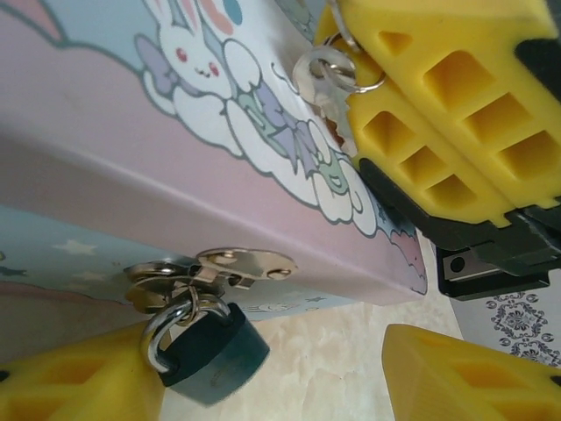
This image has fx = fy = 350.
A hand reaching in from which edge of the photo is more likely to knock the pale blue cartoon tin at <131, 149>, right or left?
left
If y increases upward from the bottom of the image, is the y of the small silvery key at <326, 80> minus the y of the brass hasp positive or negative?
positive
Which side of the photo, bottom or top, should a crop start from so that the brass hasp disappears before the small silvery key at <326, 80>?
bottom
For a person standing opposite the camera and facing it, which side of the small silvery key at <326, 80> is the teal-blue padlock on from their point of view, right or left?
right
Facing the camera, which way do I nudge the small silvery key at <326, 80> so it gets nearer the brass hasp, my left or right?
right
Was the camera aimed too far right to have the pale blue cartoon tin at <131, 149> centred?
yes
